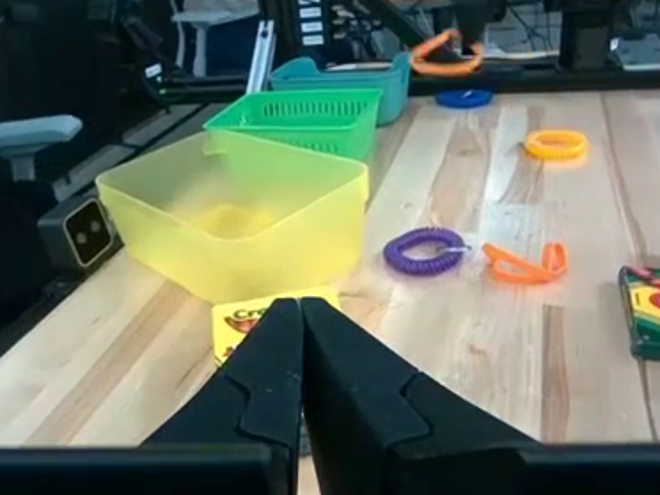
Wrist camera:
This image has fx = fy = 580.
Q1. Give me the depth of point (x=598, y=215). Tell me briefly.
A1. Along the camera's viewing axis, point (x=598, y=215) is 44.2 centimeters out.

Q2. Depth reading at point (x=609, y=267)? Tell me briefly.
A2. In camera coordinates, point (x=609, y=267) has a depth of 38.4 centimeters.

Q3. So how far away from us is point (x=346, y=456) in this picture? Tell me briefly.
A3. The z-distance from the camera to point (x=346, y=456) is 7.7 centimeters.

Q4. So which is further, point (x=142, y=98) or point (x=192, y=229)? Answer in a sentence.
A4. Seen from the camera, of point (x=142, y=98) and point (x=192, y=229) the further one is point (x=142, y=98).

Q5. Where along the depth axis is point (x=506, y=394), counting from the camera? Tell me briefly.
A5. The scene depth at point (x=506, y=394) is 30.0 centimeters.

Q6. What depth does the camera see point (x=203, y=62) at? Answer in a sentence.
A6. Relative to the camera, point (x=203, y=62) sits at a depth of 90.9 centimeters.

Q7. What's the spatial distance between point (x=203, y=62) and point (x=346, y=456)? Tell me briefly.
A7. The straight-line distance between point (x=203, y=62) and point (x=346, y=456) is 91.9 centimeters.

